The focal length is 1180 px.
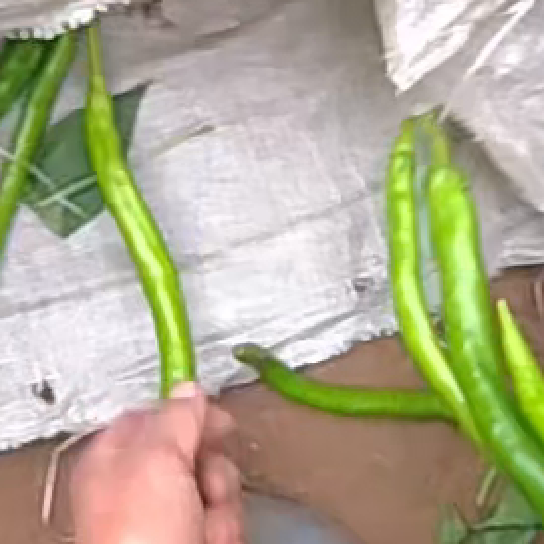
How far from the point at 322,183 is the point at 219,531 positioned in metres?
0.187

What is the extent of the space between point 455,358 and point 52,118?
215 millimetres

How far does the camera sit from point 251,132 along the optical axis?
0.551 m

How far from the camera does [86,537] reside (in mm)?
402

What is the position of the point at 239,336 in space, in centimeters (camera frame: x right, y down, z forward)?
(-1.5, 3.0, 54.2)

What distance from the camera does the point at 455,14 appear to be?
1.544 feet

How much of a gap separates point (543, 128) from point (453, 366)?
143 millimetres

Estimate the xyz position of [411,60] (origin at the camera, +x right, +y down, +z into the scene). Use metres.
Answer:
(0.056, -0.085, 0.474)

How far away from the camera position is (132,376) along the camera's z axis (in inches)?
21.02

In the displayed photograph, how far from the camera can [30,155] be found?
526 millimetres

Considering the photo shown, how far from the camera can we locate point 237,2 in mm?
551

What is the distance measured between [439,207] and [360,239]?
98 mm

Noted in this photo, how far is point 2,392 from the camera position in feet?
1.702

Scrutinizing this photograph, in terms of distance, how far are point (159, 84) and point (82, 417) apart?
156 millimetres

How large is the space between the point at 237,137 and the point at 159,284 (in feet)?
0.310

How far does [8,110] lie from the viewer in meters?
0.520

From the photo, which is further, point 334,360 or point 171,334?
point 334,360

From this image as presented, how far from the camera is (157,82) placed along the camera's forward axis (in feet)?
1.780

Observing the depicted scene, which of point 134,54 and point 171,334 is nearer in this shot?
point 171,334

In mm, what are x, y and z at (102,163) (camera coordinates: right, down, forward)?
(-71, -45, 497)

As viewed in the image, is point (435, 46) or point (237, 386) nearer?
point (435, 46)
